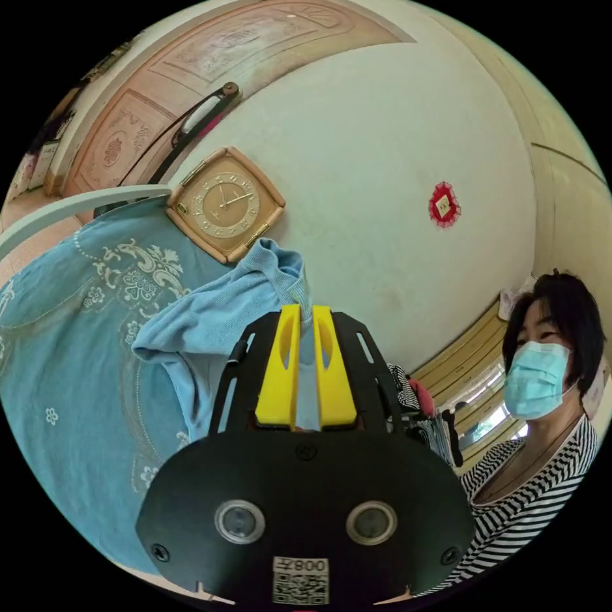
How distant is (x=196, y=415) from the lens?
0.266m

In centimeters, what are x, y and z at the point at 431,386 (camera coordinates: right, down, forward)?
(126.1, 79.3, 147.2)

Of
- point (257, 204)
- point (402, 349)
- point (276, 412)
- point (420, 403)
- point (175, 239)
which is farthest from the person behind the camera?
point (402, 349)

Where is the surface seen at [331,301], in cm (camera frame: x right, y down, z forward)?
(14.2, -2.6, 101.4)

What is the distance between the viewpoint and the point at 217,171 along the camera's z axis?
539 mm

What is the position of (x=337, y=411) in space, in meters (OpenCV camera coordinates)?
(0.012, 0.040, 0.062)

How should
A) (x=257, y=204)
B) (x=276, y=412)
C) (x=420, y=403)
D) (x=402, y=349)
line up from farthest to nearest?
1. (x=402, y=349)
2. (x=420, y=403)
3. (x=257, y=204)
4. (x=276, y=412)

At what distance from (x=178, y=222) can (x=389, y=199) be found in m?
0.922

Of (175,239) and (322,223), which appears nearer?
(175,239)

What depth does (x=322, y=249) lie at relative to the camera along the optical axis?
2.777ft

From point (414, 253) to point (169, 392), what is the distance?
3.950ft

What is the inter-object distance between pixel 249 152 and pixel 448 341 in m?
2.214

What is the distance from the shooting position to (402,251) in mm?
917

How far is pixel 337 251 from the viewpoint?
33.94 inches

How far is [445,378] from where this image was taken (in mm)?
1408

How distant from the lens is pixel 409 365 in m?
1.594

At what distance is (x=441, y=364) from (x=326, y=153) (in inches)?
80.00

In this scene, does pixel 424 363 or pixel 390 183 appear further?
pixel 424 363

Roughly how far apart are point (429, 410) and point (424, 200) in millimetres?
1444

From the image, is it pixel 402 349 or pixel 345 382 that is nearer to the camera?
pixel 345 382

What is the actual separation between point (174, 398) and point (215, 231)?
61.1 centimetres

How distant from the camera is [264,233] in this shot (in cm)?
68.1

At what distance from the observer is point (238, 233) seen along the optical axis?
670 millimetres
